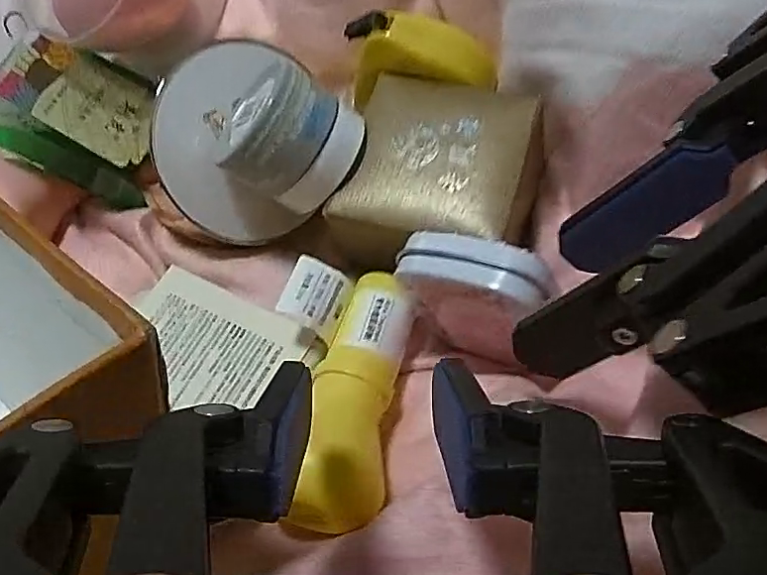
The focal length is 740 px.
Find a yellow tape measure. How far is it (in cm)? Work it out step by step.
Pixel: (419, 47)
Endpoints: (355, 61), (481, 43)
Apparent size = sqrt((481 - 355)^2 + (61 - 43)^2) = 127 px
Actual size ≈ 4.5 cm
Depth = focal length * actual size / apparent size = 740 * 4.5 / 127 = 26.2 cm
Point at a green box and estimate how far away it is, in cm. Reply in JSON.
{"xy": [60, 120], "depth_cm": 25.9}
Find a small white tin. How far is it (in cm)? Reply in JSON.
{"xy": [475, 278], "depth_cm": 20.0}
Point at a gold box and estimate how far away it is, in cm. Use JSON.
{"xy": [438, 172], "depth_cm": 23.1}
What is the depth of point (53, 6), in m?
0.254
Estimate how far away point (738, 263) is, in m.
0.113
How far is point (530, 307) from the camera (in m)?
0.198
